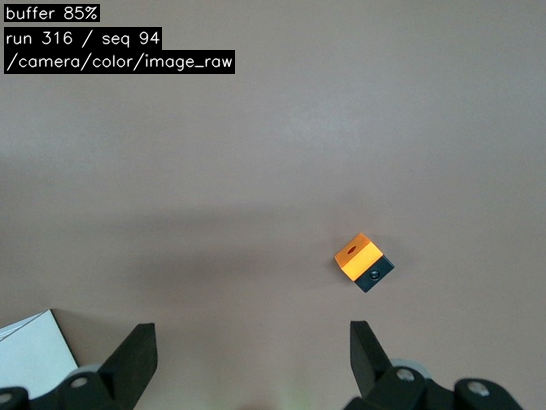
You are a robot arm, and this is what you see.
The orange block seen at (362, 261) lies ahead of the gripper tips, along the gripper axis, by 39.8 centimetres.
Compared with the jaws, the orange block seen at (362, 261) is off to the right.
